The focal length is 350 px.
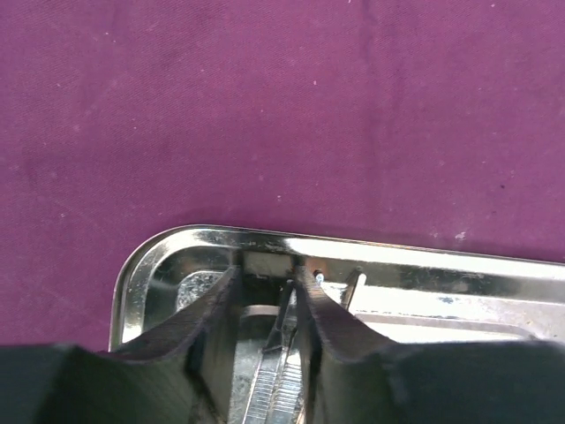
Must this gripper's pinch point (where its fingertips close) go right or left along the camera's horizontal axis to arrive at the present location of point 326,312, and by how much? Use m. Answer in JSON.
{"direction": "right", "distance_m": 0.019}

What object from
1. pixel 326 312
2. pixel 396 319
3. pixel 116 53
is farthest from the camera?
pixel 396 319

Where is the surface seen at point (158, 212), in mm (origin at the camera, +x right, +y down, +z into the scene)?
(-55, -1, 146)

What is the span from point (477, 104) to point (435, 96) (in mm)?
20

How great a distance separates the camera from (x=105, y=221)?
5.66 inches

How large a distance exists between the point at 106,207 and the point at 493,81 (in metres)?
0.180

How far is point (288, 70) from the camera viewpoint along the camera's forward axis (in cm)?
14.6

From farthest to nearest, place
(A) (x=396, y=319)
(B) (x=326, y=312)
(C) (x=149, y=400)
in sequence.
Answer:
1. (A) (x=396, y=319)
2. (B) (x=326, y=312)
3. (C) (x=149, y=400)

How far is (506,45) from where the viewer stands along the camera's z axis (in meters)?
0.155

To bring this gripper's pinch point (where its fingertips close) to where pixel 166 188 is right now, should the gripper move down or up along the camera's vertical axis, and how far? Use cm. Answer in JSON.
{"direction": "up", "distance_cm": 3.6}

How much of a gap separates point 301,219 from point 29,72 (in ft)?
0.411

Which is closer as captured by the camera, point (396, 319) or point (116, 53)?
point (116, 53)

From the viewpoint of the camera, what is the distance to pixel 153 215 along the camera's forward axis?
145mm

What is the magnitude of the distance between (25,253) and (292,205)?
114 mm

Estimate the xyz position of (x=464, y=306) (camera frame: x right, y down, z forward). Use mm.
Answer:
(84, 43, 163)

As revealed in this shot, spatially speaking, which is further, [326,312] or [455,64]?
[455,64]

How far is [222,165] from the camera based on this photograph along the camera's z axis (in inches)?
5.78

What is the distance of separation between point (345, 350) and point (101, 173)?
124mm

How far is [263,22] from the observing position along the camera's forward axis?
0.143 m

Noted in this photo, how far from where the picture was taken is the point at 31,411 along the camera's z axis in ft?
0.098

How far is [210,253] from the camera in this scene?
147 millimetres

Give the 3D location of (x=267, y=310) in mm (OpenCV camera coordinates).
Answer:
(-9, 42, 151)

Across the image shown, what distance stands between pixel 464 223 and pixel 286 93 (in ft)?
0.332

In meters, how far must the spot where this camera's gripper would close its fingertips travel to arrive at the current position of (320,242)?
0.026

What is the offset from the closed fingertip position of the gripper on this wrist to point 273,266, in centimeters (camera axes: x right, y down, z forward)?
(0.2, -0.2, 0.1)

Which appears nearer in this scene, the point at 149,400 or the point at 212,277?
the point at 149,400

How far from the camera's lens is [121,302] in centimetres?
14.5
